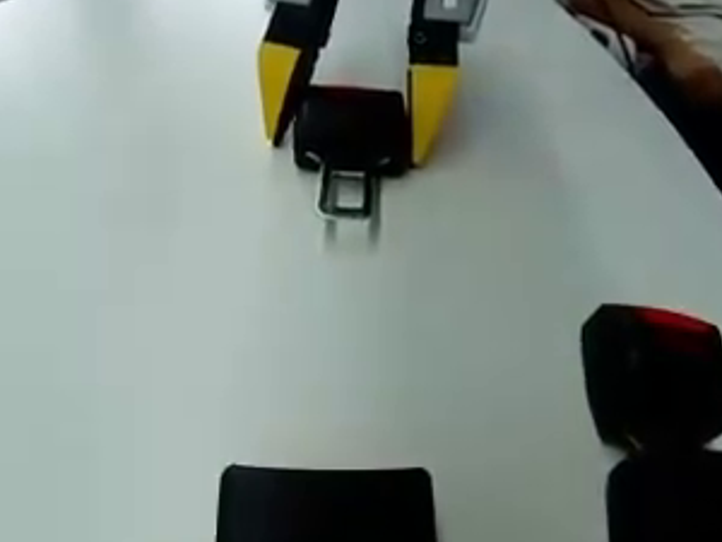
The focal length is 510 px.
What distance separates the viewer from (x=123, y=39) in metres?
0.355

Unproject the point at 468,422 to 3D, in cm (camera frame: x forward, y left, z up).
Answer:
(15.2, -3.4, -4.7)

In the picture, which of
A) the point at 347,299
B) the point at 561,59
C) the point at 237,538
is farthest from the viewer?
the point at 561,59

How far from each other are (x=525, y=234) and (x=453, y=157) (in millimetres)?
58

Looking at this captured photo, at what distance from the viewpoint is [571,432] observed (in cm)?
15.3

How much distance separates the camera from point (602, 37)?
0.830 meters

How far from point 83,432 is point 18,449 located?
0.025 meters

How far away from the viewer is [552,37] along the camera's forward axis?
419mm

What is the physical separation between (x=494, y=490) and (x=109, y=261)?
0.542 ft

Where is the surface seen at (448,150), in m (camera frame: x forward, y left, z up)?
(0.254, -0.045, 0.063)

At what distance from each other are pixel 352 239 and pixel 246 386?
0.076 metres

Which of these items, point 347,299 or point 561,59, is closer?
point 347,299

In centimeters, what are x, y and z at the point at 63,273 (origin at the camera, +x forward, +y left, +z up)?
(18.2, 11.9, 0.4)

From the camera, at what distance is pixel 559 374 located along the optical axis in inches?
6.63

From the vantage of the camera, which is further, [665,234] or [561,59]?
[561,59]

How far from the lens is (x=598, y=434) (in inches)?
6.04

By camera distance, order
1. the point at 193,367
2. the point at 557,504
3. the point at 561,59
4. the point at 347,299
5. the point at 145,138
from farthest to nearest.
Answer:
1. the point at 561,59
2. the point at 145,138
3. the point at 347,299
4. the point at 193,367
5. the point at 557,504

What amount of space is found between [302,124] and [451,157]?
0.248ft

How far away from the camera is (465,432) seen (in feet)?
0.493

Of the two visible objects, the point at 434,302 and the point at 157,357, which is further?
the point at 434,302

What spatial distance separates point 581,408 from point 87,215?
21.6 centimetres

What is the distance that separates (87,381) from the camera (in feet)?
0.492

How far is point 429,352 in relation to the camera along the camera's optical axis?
0.169 metres
